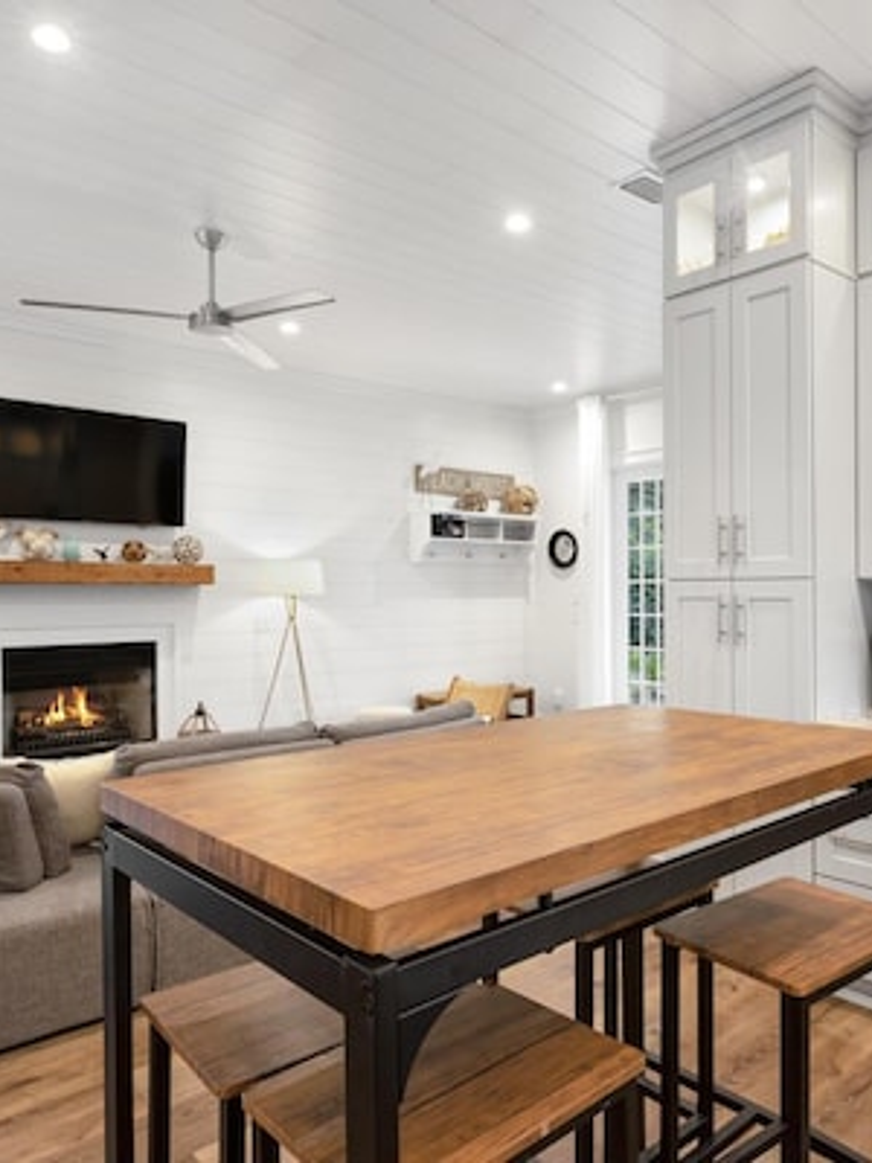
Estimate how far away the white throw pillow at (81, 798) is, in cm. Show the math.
Endpoints: (78, 757), (78, 846)
Physical span ≈ 31.6 cm
Span in the image = 846 − 757 = 89 px
Focal length ≈ 900 px
Depth = focal length × physical span ÷ span in the image = 900 × 31.6 ÷ 89 = 319.6 cm
